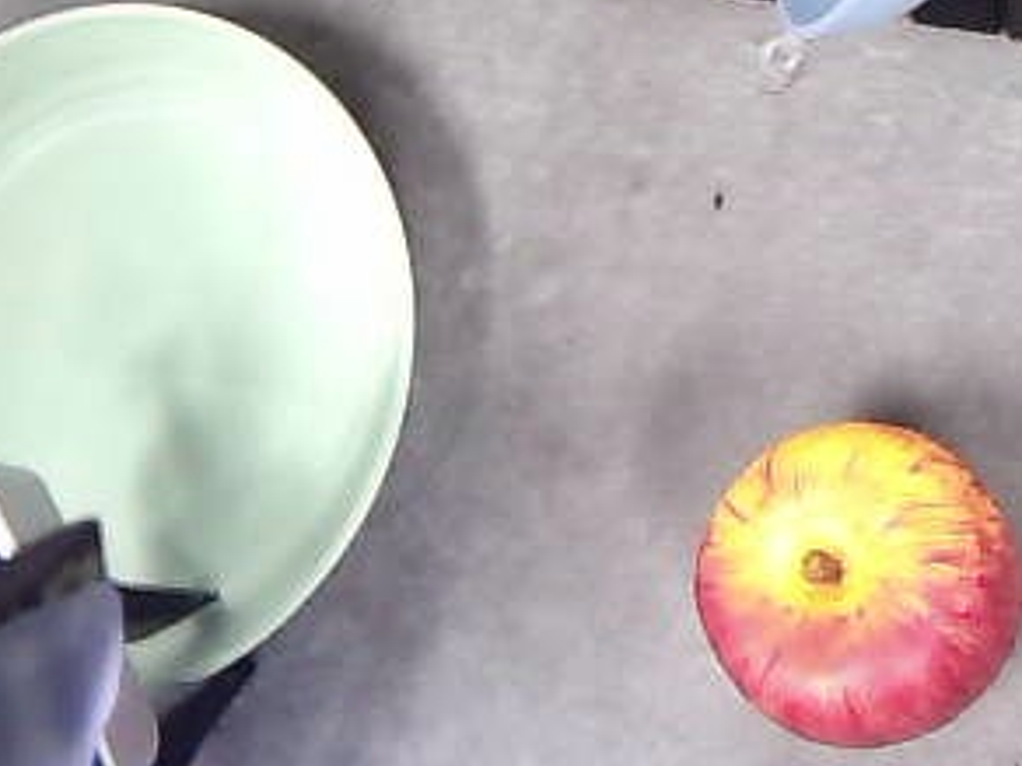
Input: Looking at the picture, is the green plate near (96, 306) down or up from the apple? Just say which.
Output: up
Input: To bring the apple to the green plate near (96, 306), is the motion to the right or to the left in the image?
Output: left
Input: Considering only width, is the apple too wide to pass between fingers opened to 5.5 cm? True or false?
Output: true
